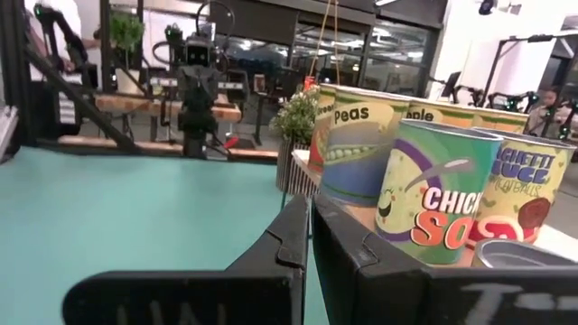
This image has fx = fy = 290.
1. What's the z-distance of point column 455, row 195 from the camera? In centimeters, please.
Around 17.3 cm.
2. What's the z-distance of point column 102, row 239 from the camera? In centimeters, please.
Around 39.9 cm.
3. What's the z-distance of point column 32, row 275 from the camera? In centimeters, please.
Around 32.1 cm.
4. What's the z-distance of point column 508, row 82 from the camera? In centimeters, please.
Around 384.3 cm.
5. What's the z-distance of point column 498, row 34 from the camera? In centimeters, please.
Around 422.8 cm.
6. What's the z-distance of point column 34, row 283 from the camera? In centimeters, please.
Around 31.2 cm.
